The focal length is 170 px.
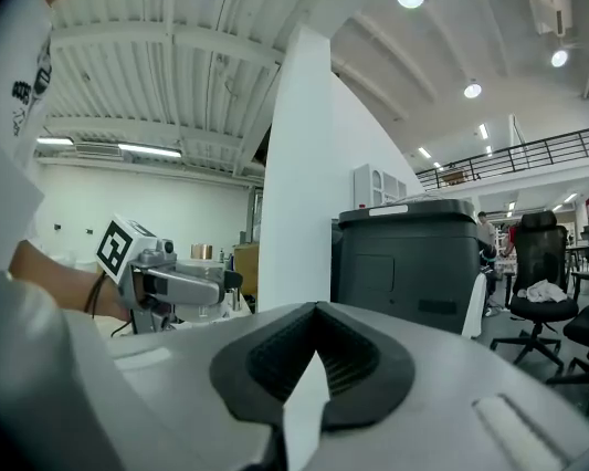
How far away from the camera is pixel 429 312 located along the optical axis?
14.75 inches

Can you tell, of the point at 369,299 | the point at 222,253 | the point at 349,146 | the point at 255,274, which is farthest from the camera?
the point at 222,253

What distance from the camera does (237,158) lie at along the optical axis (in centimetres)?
270.4

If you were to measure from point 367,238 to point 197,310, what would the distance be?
53.5 cm

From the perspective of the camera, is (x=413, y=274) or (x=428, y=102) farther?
(x=428, y=102)

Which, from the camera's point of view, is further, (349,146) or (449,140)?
(449,140)

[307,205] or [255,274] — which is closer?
[307,205]

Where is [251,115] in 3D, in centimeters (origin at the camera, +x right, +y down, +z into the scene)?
(-58.2, -147.7, 178.0)

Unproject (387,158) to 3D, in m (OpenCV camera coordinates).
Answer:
(1.432, -1.196, 2.179)

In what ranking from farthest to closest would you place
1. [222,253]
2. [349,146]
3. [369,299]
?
[222,253] → [349,146] → [369,299]

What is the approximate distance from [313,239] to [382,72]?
16.186ft

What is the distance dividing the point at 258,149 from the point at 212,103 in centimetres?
97.5

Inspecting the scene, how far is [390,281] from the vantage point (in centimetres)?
47.6

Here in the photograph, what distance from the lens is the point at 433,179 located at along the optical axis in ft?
12.475

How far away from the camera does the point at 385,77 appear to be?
2776mm

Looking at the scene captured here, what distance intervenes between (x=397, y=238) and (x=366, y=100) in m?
5.034

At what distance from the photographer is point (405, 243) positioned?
44.9 cm

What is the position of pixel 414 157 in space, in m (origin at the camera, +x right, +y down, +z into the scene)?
(4.158, -2.695, 4.511)

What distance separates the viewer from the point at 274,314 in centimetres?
9.7

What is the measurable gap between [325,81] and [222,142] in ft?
7.289

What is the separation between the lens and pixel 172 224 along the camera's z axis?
10.654 feet

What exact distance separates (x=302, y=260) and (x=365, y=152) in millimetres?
2057

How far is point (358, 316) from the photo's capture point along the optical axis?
85 millimetres
